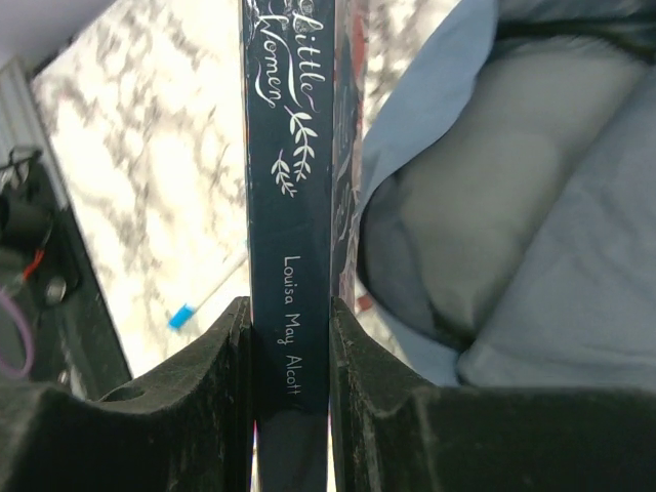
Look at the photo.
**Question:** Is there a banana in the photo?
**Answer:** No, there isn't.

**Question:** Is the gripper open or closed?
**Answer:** The gripper is partly open, with its two fingers on either side of an item.

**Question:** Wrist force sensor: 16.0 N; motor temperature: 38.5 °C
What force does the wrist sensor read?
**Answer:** 16.0 N

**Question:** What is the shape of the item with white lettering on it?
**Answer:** A long, narrow rectangle

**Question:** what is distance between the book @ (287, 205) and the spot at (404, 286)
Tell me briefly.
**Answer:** Straight-line distance, the book @ (287, 205) to the spot at (404, 286): 25 cm.

